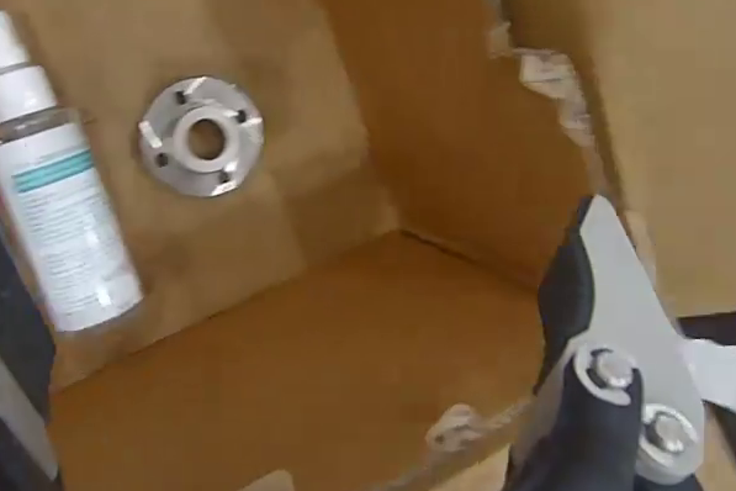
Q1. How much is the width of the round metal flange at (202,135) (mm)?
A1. 56 millimeters

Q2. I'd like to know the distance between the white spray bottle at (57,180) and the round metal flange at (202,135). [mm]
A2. 71 millimeters

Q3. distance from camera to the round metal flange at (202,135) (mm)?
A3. 279 millimeters

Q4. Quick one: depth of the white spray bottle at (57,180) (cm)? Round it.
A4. 24 centimeters

